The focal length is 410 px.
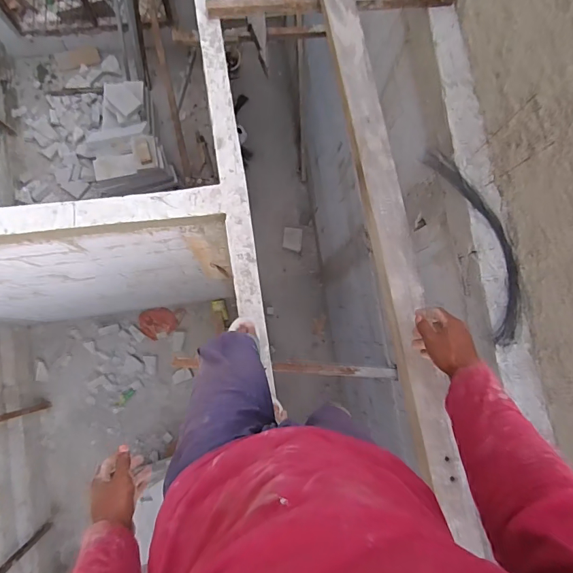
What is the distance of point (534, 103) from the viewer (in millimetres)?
1286

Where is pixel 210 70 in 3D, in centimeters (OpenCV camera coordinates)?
(-27.7, -78.7, 149.2)

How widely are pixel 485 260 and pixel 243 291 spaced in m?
0.880

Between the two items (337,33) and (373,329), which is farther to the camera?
(373,329)

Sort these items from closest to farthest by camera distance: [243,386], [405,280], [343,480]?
[343,480] → [243,386] → [405,280]

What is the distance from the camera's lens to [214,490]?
0.456 metres

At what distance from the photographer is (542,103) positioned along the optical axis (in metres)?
1.258

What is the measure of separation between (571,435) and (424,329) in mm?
1045

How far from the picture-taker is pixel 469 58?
1.580 meters

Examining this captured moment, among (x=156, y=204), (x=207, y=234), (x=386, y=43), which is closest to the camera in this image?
(x=156, y=204)

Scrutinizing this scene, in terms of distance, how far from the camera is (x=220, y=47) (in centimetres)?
150.8

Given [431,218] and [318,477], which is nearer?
[318,477]

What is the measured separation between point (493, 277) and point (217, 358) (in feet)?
3.780

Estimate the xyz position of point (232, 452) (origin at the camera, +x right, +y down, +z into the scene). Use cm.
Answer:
(-7.0, 21.5, 52.8)

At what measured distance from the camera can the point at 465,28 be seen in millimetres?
1603

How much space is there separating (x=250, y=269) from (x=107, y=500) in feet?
3.037

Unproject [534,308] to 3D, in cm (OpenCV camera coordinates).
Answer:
(86.7, 7.7, 143.4)

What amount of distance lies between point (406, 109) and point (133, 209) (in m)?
1.327

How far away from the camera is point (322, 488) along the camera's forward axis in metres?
0.362

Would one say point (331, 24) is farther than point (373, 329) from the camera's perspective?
No

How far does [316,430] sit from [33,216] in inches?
51.43

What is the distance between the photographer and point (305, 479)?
386mm

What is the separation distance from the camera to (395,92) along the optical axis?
198.3cm
